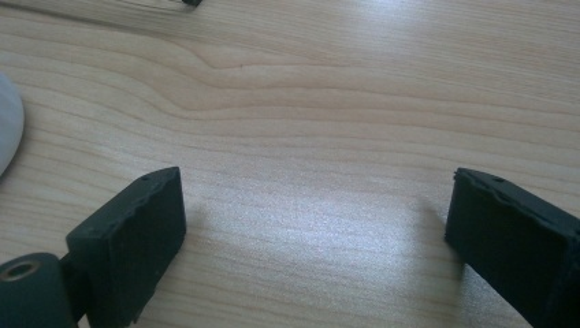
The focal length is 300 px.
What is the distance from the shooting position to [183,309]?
0.295 ft

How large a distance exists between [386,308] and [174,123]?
10.3cm

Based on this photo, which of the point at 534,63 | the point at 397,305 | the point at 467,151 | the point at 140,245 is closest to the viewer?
the point at 140,245

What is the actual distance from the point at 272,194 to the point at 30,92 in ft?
0.39

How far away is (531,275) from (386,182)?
0.05 meters

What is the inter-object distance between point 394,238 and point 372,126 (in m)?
0.04

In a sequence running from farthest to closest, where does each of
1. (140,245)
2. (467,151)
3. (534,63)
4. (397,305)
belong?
(534,63) > (467,151) > (397,305) > (140,245)

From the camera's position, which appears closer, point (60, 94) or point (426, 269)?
point (426, 269)

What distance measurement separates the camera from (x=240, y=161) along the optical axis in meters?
0.11

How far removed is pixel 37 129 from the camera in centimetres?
12.0

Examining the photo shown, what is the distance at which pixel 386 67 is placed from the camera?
0.443 feet

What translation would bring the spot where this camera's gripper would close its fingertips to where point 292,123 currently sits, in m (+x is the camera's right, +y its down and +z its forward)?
(-0.008, -0.023, 0.009)

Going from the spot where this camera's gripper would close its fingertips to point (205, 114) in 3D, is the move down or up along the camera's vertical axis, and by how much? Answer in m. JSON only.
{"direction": "up", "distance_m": 0.027}

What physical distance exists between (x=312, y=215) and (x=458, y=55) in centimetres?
10.5

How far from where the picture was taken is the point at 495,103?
0.13 m

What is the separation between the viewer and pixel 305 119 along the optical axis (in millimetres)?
122

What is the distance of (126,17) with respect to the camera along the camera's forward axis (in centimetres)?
15.2

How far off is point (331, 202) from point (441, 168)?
0.04 m

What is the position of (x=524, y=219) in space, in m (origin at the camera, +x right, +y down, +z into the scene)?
(0.049, 0.012, 0.061)

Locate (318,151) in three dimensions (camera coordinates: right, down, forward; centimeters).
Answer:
(1.1, -0.5, 11.5)

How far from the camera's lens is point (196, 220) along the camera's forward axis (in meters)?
0.10

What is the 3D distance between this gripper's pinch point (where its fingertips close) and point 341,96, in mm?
41

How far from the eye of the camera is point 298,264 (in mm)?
96

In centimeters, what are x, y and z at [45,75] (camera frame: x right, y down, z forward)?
(-11.0, -4.0, 13.4)

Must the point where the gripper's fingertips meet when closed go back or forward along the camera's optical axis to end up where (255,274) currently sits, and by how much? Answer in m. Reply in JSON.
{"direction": "back", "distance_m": 0.018}

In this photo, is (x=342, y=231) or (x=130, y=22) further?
(x=130, y=22)

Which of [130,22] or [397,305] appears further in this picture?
[130,22]
